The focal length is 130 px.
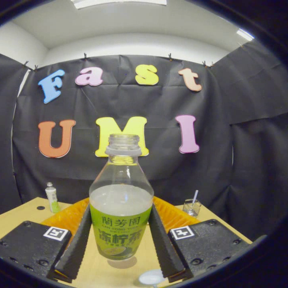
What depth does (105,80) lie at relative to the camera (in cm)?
84.6

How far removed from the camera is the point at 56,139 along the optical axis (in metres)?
0.735

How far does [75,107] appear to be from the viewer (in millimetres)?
791

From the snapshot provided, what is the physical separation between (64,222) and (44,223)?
0.061ft

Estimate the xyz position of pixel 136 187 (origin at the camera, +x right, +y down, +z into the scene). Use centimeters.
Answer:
(-0.5, 4.2, 10.3)

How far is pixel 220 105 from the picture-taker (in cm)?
91.4

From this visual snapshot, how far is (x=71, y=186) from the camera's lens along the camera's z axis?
703 mm

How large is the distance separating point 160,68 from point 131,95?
0.435 meters

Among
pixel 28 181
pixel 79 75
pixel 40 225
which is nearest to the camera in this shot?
pixel 40 225

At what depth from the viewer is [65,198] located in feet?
2.245

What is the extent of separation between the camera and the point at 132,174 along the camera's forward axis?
107 mm

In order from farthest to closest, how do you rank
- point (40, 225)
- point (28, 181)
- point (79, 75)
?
point (79, 75)
point (28, 181)
point (40, 225)

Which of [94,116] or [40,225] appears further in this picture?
[94,116]

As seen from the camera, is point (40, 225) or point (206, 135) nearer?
point (40, 225)

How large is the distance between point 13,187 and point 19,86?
40.10 inches

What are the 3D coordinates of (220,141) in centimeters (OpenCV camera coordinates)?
(62.1, -2.7, 88.8)

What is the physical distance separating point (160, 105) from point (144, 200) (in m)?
0.869

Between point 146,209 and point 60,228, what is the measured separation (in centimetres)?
7.7

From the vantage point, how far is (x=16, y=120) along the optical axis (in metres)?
0.623

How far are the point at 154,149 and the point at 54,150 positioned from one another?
0.673 metres

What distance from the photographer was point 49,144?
71.7 centimetres

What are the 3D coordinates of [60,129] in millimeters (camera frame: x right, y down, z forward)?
(-568, -118, 751)
